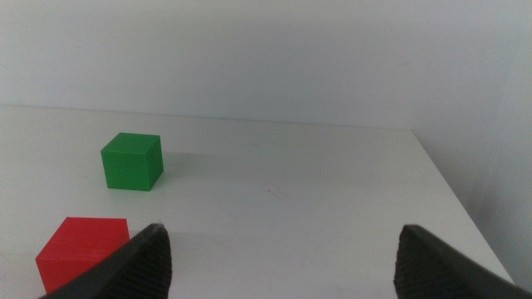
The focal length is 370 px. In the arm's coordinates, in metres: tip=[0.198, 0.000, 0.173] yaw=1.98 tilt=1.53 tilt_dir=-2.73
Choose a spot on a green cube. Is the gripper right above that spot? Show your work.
Green cube: pixel (131, 162)
Spot straight below the gripper: below the image
Error right in the image ≈ -0.155 m
Error up in the image ≈ 0.288 m
Image right, in the arm's axes = (cos(yaw), sin(yaw)) = (cos(1.98), sin(1.98)) = (-0.398, 0.917)
Image up, in the arm's axes = (-sin(yaw), cos(yaw)) = (-0.917, -0.398)
Move = error right × image right + error up × image up = -0.155 × (-0.398, 0.917) + 0.288 × (-0.917, -0.398) = (-0.202, -0.257) m
Target = tip + move = (0.198, 0.000) + (-0.202, -0.257) = (-0.004, -0.257) m
Distance to move = √((-0.202)² + (-0.257)²) = 0.327 m
Lined up (within 0.02 m)? 0.327 ≥ 0.02, so no
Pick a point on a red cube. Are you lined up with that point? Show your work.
Red cube: pixel (79, 254)
Spot straight below the gripper: below the image
Error right in the image ≈ -0.137 m
Error up in the image ≈ 0.122 m
Image right, in the arm's axes = (cos(yaw), sin(yaw)) = (cos(1.98), sin(1.98)) = (-0.398, 0.917)
Image up, in the arm's axes = (-sin(yaw), cos(yaw)) = (-0.917, -0.398)
Move = error right × image right + error up × image up = -0.137 × (-0.398, 0.917) + 0.122 × (-0.917, -0.398) = (-0.057, -0.174) m
Target = tip + move = (0.198, 0.000) + (-0.057, -0.174) = (0.141, -0.174) m
Distance to move = √((-0.057)² + (-0.174)²) = 0.183 m
Lined up (within 0.02 m)? 0.183 ≥ 0.02, so no
